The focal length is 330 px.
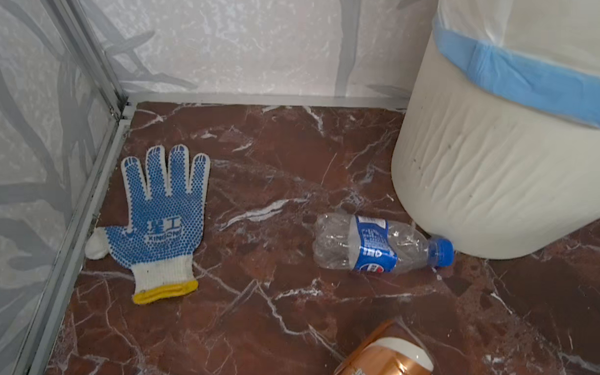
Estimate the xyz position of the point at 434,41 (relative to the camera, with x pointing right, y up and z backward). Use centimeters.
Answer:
(11.5, 11.6, -30.6)

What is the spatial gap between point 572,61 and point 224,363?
365 millimetres

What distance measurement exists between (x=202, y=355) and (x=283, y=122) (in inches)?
13.04

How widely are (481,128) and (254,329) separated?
28.6cm

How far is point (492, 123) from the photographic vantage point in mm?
275

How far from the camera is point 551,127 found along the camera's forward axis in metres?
0.247

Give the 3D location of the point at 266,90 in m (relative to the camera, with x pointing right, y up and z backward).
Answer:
(-0.060, 0.152, -0.571)

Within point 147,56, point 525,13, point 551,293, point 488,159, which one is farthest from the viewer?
point 147,56

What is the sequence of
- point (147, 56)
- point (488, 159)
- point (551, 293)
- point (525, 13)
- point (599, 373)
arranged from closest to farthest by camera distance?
point (525, 13) → point (488, 159) → point (599, 373) → point (551, 293) → point (147, 56)

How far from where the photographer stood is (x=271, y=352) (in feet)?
1.140

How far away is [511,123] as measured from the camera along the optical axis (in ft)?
0.867

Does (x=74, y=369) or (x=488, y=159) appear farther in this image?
(x=74, y=369)

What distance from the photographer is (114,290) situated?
37.2 centimetres

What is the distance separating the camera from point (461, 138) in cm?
30.7

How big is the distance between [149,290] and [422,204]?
333mm

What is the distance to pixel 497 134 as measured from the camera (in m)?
0.278

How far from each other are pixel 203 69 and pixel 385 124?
0.301 meters

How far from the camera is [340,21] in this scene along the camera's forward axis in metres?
0.486

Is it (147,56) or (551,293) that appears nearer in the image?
(551,293)

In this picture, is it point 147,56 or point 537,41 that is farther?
point 147,56

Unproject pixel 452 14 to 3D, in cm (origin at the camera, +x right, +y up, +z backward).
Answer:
(11.6, 12.4, -27.7)

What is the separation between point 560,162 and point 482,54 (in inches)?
3.83

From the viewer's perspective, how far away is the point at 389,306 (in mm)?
380
